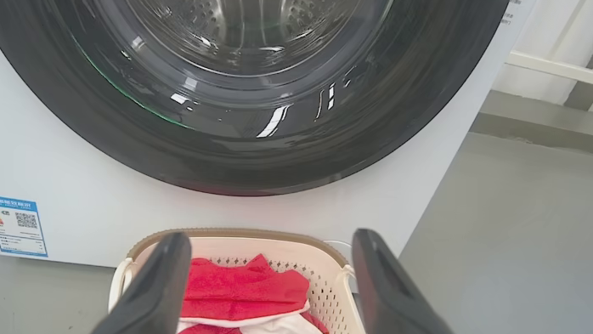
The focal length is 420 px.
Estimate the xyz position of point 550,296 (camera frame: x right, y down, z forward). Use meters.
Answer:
(0.478, 0.244, 0.799)

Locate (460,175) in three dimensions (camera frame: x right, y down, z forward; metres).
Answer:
(0.424, 0.022, 1.100)

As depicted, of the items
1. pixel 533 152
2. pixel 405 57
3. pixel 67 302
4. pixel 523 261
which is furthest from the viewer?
pixel 533 152

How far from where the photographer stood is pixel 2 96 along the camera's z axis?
43.5 cm

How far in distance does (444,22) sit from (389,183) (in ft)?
0.715

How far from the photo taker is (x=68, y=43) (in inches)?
15.22

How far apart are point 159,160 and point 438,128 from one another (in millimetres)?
325

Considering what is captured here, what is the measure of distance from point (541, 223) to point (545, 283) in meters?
0.217

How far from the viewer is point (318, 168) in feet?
1.522

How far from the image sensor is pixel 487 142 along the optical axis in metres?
1.297

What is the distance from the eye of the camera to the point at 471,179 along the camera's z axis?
1094 millimetres

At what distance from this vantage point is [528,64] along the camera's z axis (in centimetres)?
140.5

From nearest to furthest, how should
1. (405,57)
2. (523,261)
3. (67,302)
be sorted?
(405,57)
(67,302)
(523,261)

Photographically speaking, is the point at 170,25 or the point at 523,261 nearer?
the point at 170,25

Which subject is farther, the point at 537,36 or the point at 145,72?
the point at 537,36

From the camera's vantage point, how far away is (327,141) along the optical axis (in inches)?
17.78

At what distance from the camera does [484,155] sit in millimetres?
1214

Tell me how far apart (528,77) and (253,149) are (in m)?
1.381

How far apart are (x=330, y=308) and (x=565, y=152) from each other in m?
1.139

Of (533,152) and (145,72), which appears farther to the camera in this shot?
(533,152)

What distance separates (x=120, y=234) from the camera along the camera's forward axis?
568mm

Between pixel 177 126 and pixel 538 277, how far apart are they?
0.768 meters

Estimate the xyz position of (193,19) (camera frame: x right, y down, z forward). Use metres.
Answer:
(-0.113, -0.161, 0.448)
